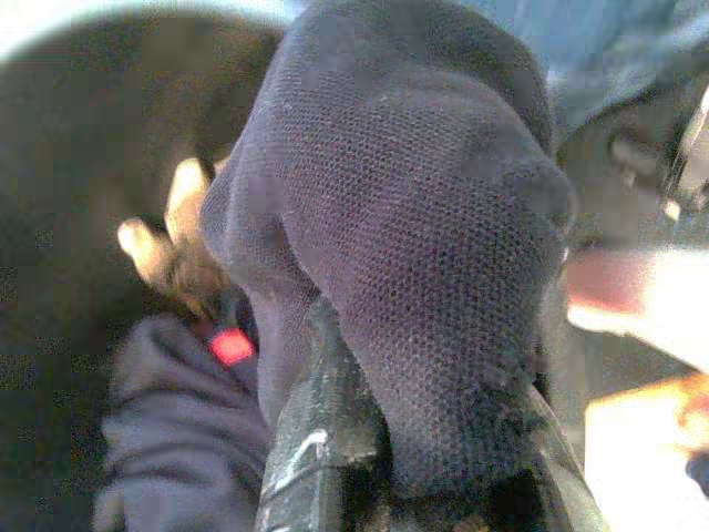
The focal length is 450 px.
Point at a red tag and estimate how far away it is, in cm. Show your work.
Position in the image: (229, 346)
Edge pixels: (215, 354), (247, 338)
Size in pixels = √((247 - 215)² + (354 - 338)²) = 36 px
Real size ≈ 1.9 cm
Distance from the camera = focal length × real size / size in pixels = 450 × 1.9 / 36 = 23.8 cm
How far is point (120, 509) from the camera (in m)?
0.22
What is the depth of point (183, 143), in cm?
25.8
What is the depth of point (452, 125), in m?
0.06
